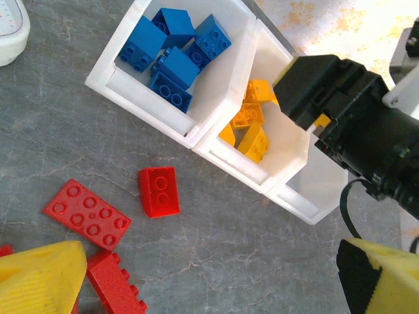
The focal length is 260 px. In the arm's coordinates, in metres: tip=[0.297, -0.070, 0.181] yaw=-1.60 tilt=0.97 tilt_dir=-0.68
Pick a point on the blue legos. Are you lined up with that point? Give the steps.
Blue legos: pixel (167, 52)
Going straight down, the gripper lands at: (87, 240)
Offset right in the image: about 0.057 m
Offset up in the image: about 0.195 m
Image right, in the arm's axes = (cos(yaw), sin(yaw)) = (cos(-1.60), sin(-1.60)) = (-0.029, -1.000)
Image up, in the arm's axes = (-sin(yaw), cos(yaw)) = (1.000, -0.029)
Move = offset right * image right + offset up * image up = 0.057 * (-0.029, -1.000) + 0.195 * (1.000, -0.029) = (0.193, -0.063) m
New position = tip + move = (0.297, -0.070) + (0.193, -0.063) = (0.490, -0.133) m
Distance to move = sqrt(0.193^2 + (-0.063)^2) = 0.203 m
Lined up (within 0.02 m)? 0.203 >= 0.02, so no
